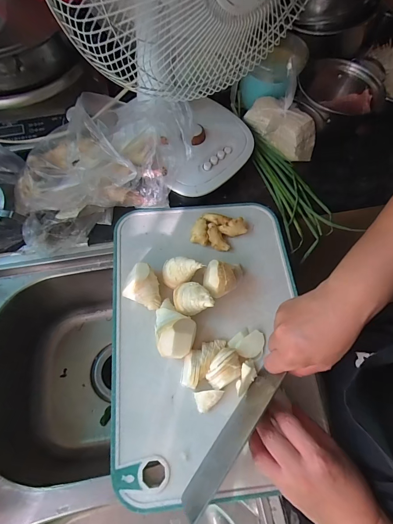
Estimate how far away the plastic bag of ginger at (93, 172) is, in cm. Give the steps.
Edges: (27, 158), (189, 158)
True size ≈ 25.3 cm
Size in pixels = 189 - 27 = 162 px
Focal length ≈ 300 px
Depth = focal length · true size / size in pixels = 300 · 25.3 / 162 = 46.9 cm
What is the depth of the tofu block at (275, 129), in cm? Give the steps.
Edges: (255, 101), (312, 151)
True size ≈ 14.4 cm
Size in pixels = √((312 - 255)² + (151 - 101)²) = 76 px
Depth = focal length · true size / size in pixels = 300 · 14.4 / 76 = 56.8 cm
